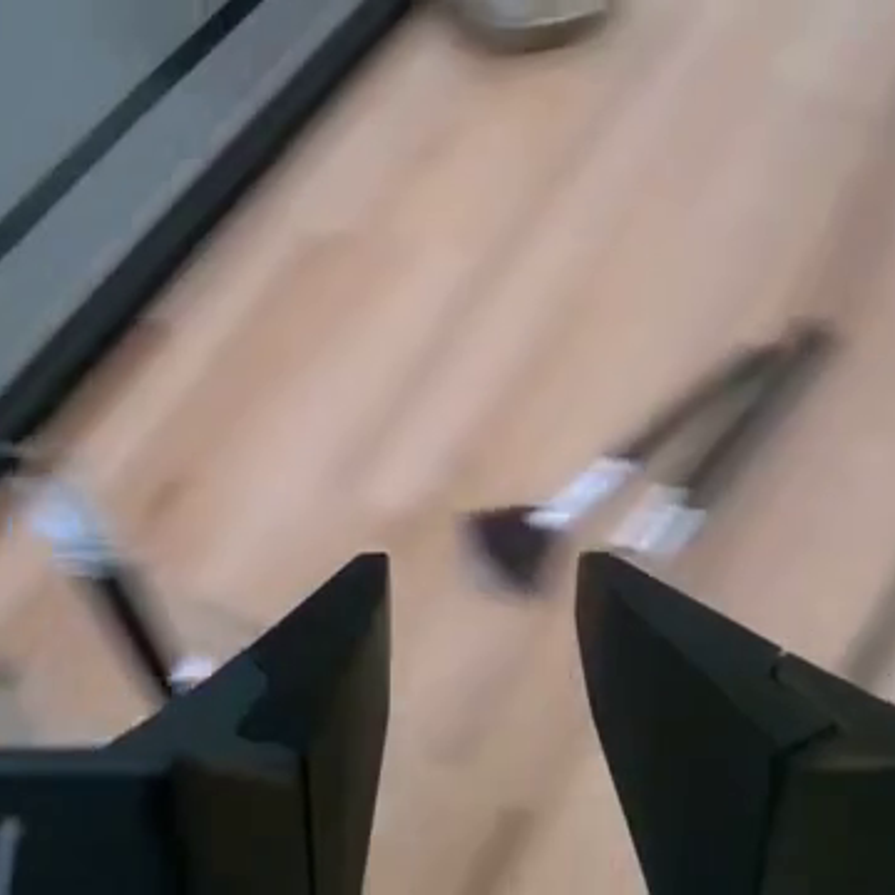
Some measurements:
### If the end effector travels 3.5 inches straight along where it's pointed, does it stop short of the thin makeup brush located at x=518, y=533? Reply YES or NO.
YES.

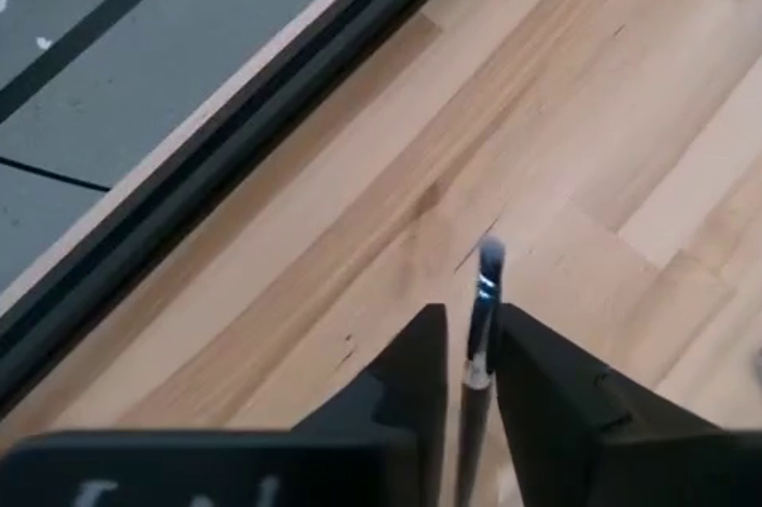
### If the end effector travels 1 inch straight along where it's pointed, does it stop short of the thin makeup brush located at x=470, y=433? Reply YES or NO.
YES.

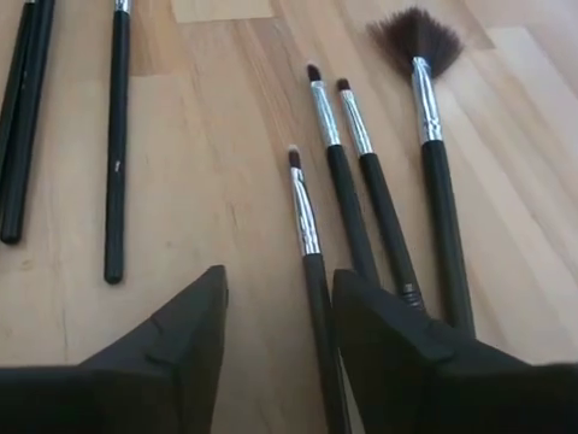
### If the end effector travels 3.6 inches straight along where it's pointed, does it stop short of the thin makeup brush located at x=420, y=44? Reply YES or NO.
NO.

